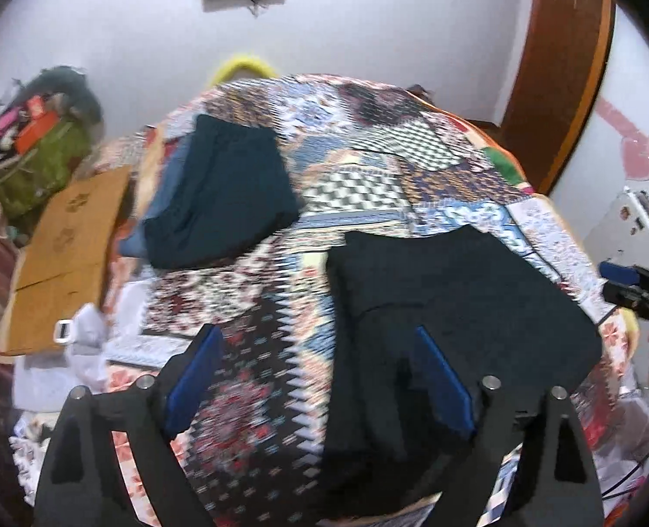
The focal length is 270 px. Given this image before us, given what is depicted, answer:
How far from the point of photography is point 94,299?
1.063ft

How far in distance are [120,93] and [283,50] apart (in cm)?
94.4

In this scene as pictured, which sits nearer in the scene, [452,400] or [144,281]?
[452,400]

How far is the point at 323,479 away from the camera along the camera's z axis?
128 mm

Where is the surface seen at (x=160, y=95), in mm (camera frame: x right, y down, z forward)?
(-893, -915, 1035)

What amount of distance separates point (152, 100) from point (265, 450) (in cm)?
162.8

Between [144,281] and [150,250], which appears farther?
[150,250]

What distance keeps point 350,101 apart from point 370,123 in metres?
0.107

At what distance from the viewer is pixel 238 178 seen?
43.7 cm

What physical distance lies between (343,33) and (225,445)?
67.49 inches

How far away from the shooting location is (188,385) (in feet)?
0.233

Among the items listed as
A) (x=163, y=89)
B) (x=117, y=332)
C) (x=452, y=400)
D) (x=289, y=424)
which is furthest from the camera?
(x=163, y=89)

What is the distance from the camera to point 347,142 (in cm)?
44.5

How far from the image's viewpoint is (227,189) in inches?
16.45

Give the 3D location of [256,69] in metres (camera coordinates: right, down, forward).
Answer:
(-0.357, -1.041, 1.122)

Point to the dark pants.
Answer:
(456, 297)

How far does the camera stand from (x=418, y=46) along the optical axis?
1214 mm

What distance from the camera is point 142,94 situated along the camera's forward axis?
97.6 cm
